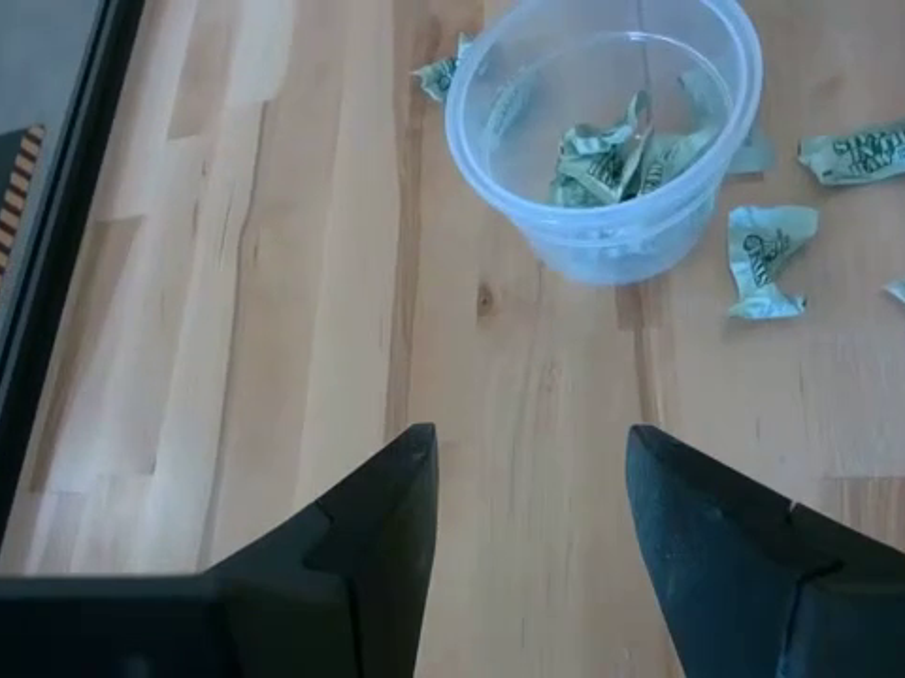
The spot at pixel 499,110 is 62 mm above the table.
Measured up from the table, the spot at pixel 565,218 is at 83 mm.
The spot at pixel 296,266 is 0 mm above the table.
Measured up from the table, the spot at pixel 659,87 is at 31 mm.
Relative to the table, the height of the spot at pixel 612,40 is 59 mm.
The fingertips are 146 mm off the table.
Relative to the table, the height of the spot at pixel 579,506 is 0 mm.
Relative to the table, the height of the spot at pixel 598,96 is 29 mm.
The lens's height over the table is 253 mm.
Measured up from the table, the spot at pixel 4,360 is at 17 mm.
